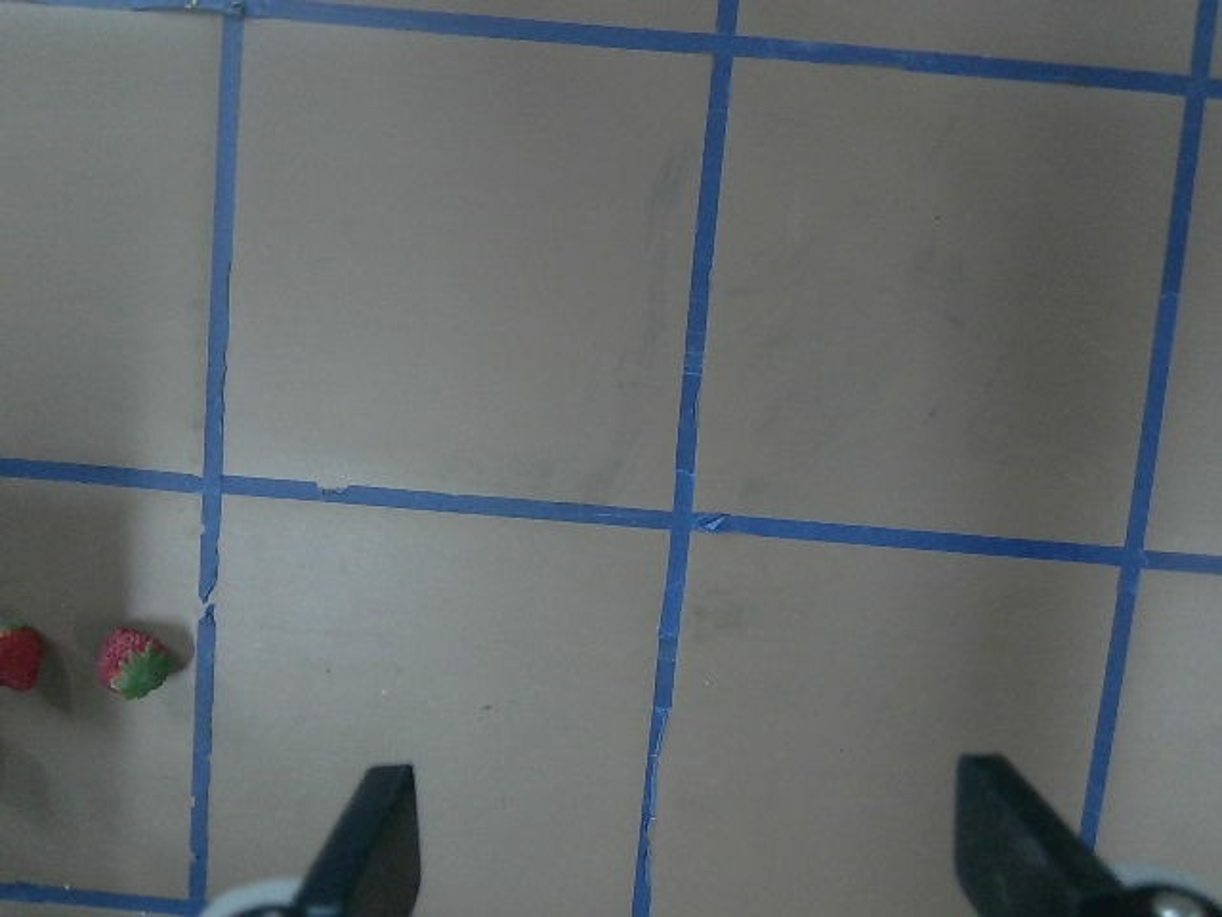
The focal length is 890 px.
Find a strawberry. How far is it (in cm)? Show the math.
Location: (134, 660)
Edge pixels: (102, 649), (164, 680)
Apparent size = sqrt((164 - 102)**2 + (680 - 649)**2) = 69 px
Actual size ~ 3.3 cm
Distance from the camera = focal length * actual size / apparent size = 890 * 3.3 / 69 = 42.6 cm
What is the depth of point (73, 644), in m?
0.47
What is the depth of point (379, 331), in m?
0.45
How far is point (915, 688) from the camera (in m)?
0.47
